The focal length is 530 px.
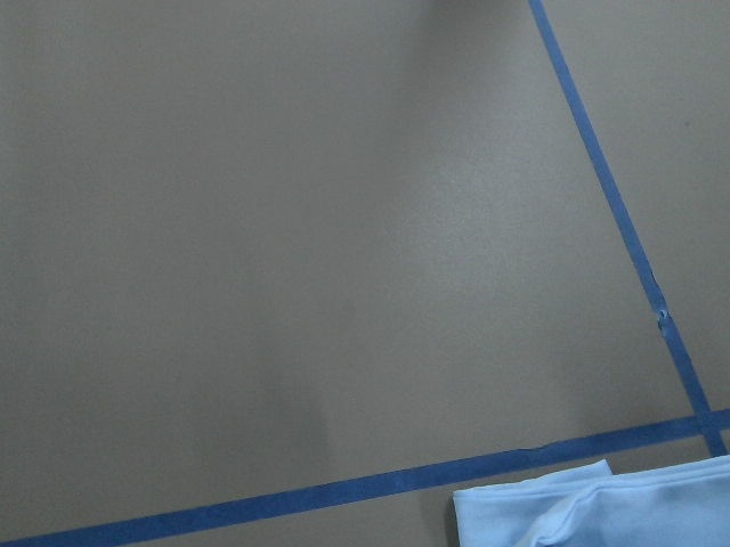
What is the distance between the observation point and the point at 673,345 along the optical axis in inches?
11.50

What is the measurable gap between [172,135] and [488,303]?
0.210m

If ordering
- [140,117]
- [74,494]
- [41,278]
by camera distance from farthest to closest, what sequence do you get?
[140,117] > [41,278] > [74,494]

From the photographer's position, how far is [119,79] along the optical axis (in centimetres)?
32.9

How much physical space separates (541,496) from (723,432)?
109mm

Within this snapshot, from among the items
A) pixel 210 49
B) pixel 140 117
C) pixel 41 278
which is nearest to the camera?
pixel 41 278

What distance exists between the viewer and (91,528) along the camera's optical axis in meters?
0.234

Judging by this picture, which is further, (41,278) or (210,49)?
(210,49)

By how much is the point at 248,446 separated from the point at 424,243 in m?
0.143

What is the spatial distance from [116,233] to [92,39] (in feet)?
0.470

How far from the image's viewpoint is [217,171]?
0.309 meters

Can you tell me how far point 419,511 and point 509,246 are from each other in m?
0.152

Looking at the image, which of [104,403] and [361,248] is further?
[361,248]

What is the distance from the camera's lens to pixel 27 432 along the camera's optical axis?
0.247 metres

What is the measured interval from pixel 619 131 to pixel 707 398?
17.4 cm

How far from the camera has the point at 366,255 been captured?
11.66 inches

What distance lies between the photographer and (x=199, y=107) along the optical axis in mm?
326

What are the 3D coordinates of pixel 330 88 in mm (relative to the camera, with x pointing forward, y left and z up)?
(339, 23, 121)

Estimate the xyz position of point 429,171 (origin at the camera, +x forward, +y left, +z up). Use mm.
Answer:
(322, -39, 64)

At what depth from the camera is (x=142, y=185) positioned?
0.302 m

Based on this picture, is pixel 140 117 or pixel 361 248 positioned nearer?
pixel 361 248

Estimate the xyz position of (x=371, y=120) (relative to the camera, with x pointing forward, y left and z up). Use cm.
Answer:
(33.2, -0.4, 9.8)

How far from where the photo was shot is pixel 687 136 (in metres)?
0.351
